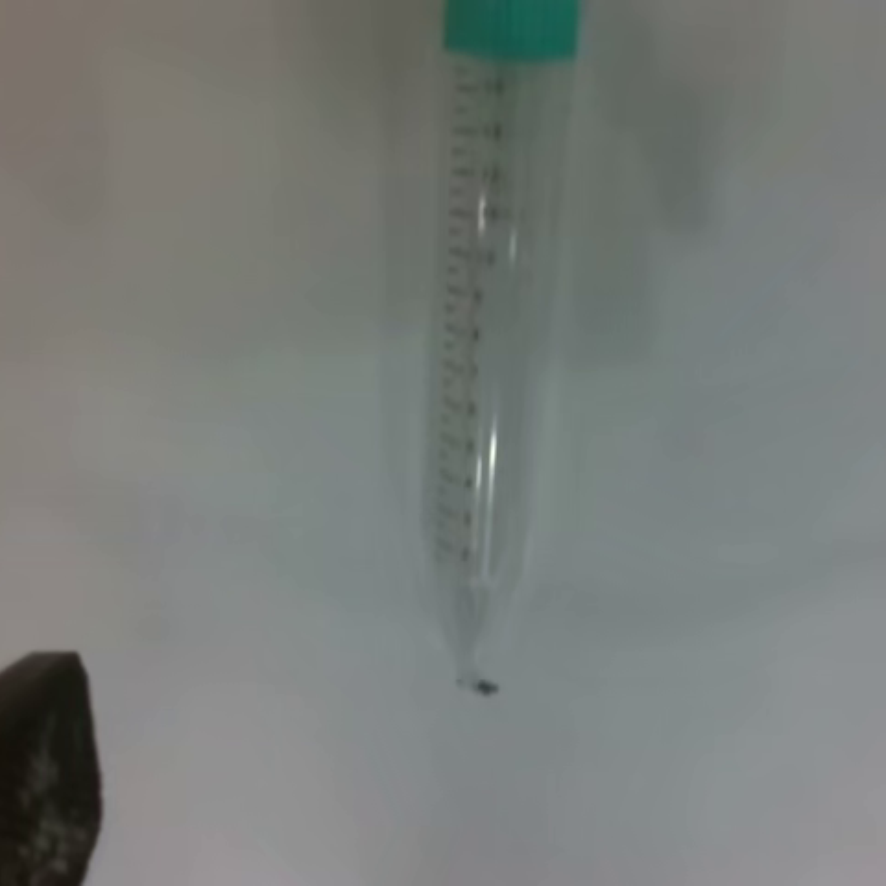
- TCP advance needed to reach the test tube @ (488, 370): 0.092 m.
